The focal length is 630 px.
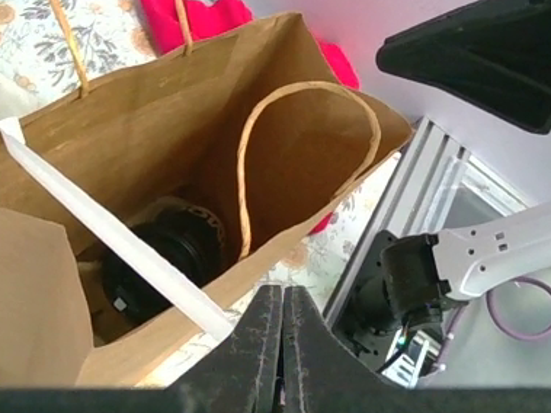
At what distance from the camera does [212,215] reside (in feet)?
1.95

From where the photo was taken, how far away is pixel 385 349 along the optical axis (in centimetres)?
70.0

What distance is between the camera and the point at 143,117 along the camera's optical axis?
1.337 ft

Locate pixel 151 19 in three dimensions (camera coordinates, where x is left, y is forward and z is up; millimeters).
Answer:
(145, 743, 220)

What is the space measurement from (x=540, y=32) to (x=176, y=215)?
401mm

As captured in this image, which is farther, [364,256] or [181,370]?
[364,256]

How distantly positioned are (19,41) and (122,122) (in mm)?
359

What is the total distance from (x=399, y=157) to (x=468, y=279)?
0.31m

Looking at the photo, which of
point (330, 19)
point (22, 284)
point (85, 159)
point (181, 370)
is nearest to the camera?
point (22, 284)

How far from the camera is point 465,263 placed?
0.57m

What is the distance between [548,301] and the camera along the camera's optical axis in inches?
33.59

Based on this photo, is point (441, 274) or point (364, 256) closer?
point (441, 274)

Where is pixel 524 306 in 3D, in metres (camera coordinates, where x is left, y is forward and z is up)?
(-0.336, 0.830, -0.135)

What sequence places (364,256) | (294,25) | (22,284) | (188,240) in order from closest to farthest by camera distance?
(22,284), (294,25), (188,240), (364,256)

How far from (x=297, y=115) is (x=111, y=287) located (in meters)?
0.21

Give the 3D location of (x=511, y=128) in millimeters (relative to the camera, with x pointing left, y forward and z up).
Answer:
(-324, 848, 107)

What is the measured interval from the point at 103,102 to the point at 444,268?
0.36m

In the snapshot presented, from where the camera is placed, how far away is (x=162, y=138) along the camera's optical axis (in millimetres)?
464

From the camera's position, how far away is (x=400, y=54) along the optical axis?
0.27m

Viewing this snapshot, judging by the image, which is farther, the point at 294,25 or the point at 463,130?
the point at 463,130

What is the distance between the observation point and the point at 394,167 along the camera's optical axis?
0.83 m

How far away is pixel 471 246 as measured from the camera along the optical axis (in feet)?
1.87

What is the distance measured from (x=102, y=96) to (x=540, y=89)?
0.23m
